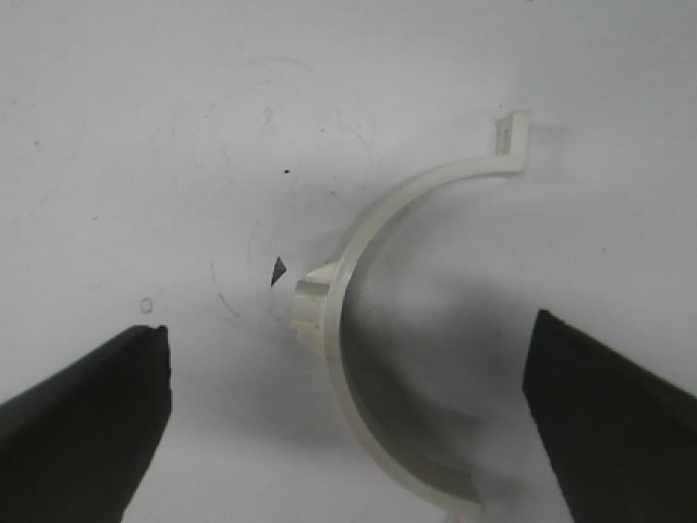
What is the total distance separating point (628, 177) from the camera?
19.8cm

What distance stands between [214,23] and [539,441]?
0.197 m

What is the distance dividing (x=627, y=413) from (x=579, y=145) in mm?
143

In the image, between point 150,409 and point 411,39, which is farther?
point 411,39

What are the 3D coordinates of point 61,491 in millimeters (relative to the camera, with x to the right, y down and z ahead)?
(-38, 33, 70)

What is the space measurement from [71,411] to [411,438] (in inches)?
5.93

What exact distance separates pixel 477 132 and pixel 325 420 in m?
0.122

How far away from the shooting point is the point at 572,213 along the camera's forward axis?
0.651 feet

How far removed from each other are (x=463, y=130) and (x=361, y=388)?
104mm

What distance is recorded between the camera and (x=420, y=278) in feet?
0.657

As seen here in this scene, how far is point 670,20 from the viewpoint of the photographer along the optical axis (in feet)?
0.650

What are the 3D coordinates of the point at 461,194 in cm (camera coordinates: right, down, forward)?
(4.2, -1.6, 20.0)

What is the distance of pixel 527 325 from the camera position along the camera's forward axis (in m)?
0.199

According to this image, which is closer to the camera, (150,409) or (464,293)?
(150,409)

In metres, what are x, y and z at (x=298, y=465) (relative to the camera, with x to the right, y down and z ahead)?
(-0.019, 0.085, 0.201)

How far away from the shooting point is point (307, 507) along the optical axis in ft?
0.659

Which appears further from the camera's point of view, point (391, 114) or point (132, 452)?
point (391, 114)

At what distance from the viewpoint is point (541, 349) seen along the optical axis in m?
0.102

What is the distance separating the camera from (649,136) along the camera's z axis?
0.649 ft

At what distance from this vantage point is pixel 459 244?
0.200 meters
